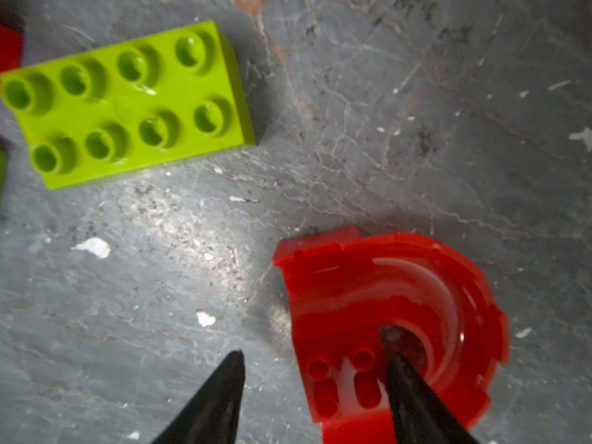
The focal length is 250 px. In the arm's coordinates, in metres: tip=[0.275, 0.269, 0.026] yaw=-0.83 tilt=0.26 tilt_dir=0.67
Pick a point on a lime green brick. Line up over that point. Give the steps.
Lime green brick: at (137, 104)
Spot straight below the gripper: (313, 363)
Error right in the image ≈ -0.051 m
Error up in the image ≈ 0.086 m
Image right, in the arm's axes = (cos(yaw), sin(yaw)) = (cos(-0.83), sin(-0.83)) = (0.675, -0.738)
Image up, in the arm's axes = (-sin(yaw), cos(yaw)) = (0.738, 0.675)
Move = error right × image right + error up × image up = -0.051 × (0.675, -0.738) + 0.086 × (0.738, 0.675) = (0.029, 0.096) m
Goal = tip + move = (0.275, 0.269) + (0.029, 0.096) = (0.304, 0.365) m
Length of the move = √(0.029² + 0.096²) = 0.100 m
Lined up before the move (within 0.02 m)? 0.100 ≥ 0.02, so no
